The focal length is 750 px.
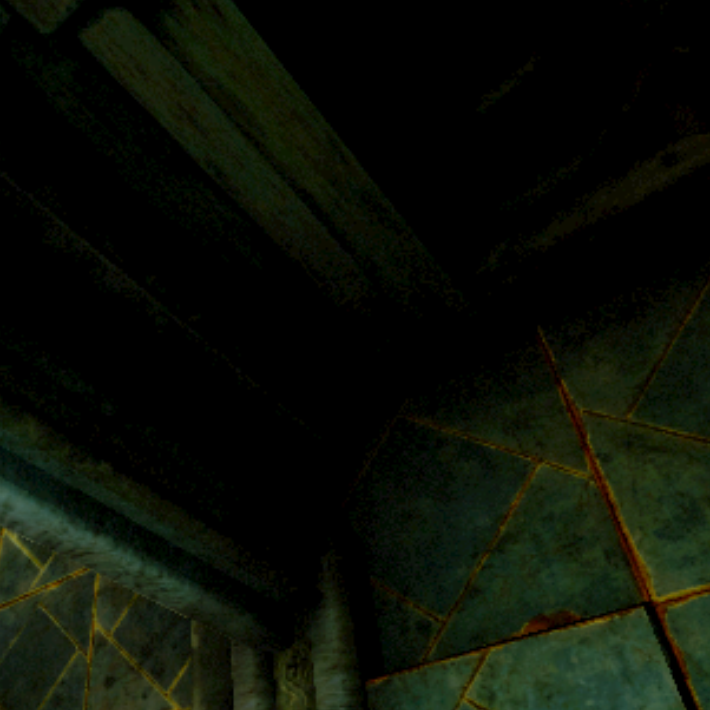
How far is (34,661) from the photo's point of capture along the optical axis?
3937mm

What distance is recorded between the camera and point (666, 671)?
198cm

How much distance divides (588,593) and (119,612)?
2540mm

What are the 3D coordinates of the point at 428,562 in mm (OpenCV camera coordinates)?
(215, 673, 2516)

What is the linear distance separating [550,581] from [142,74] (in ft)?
5.84

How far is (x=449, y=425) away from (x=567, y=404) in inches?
15.8

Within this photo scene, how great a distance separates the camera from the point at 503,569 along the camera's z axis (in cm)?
238

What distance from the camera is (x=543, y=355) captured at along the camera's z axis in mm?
2736

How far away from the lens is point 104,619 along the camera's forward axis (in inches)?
151

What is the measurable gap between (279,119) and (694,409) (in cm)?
141

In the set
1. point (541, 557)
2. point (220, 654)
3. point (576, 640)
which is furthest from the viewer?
point (220, 654)

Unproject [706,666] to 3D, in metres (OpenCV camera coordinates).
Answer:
(0.81, 0.74, 1.98)

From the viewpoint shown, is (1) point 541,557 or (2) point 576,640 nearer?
(2) point 576,640

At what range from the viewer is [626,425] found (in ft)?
7.94

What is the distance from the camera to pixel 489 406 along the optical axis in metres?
2.73

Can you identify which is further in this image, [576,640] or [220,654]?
[220,654]

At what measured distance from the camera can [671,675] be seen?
1969 mm

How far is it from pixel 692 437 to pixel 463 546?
71 centimetres

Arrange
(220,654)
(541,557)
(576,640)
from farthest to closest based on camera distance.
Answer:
(220,654) → (541,557) → (576,640)

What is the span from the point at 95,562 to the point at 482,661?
1.11 m

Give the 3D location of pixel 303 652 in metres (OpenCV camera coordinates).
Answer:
(-0.18, 0.98, 2.46)

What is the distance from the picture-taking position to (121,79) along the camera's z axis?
1831mm
